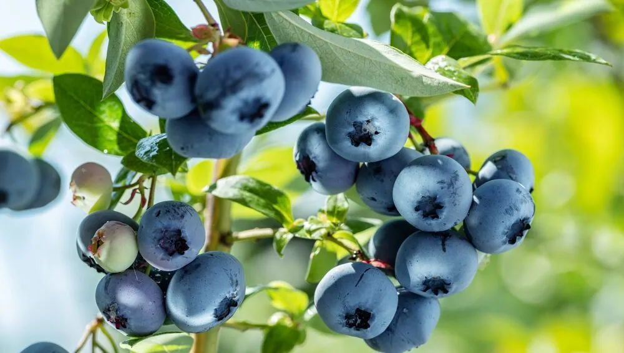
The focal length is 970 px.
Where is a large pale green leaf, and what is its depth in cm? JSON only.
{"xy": [360, 60], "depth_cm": 19.6}
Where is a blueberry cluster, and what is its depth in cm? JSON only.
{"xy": [220, 91], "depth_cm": 17.2}
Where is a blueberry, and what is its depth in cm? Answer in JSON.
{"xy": [239, 90], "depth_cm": 17.2}
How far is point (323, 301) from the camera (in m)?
0.223
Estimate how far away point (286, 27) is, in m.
0.198
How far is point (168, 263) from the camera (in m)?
0.205
